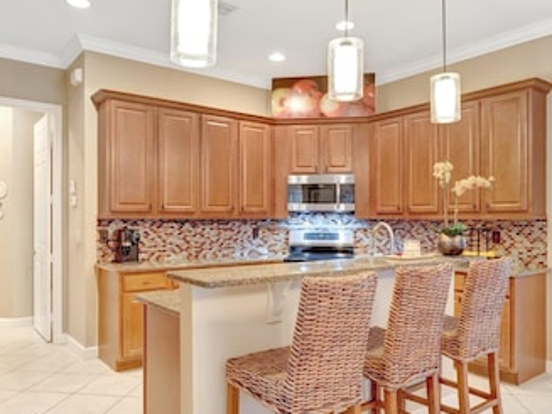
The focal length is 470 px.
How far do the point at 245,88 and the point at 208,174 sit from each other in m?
1.20

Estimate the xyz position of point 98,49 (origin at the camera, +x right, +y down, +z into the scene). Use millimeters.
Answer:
(-1569, -1381, 4322)

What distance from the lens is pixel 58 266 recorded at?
4.70m

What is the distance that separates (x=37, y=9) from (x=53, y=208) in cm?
187

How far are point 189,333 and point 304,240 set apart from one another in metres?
3.46

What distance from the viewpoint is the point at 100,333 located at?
13.9 feet

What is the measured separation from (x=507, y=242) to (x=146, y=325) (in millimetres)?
3271

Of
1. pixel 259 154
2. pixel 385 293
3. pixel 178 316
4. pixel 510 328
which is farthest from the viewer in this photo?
pixel 259 154

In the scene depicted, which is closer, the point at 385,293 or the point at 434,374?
the point at 434,374

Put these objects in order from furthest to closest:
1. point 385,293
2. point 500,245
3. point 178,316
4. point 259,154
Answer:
point 259,154 → point 500,245 → point 385,293 → point 178,316

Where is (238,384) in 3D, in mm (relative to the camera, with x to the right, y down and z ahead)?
(-150, 727, 1899)

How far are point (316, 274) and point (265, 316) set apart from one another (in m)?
0.39

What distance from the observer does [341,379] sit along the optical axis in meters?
1.79

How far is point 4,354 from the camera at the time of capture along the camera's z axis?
450 centimetres

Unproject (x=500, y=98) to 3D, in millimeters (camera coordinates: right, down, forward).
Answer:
(1862, -885, 3916)

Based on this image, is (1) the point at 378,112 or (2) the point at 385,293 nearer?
(2) the point at 385,293

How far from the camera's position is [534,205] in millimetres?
3712

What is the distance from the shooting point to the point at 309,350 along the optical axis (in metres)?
1.69

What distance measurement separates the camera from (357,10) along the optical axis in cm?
372

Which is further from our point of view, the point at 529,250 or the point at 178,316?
the point at 529,250

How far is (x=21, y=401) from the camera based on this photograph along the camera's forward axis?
3.33 metres

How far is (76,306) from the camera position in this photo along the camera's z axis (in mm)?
4463

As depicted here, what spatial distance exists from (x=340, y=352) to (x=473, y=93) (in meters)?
3.15
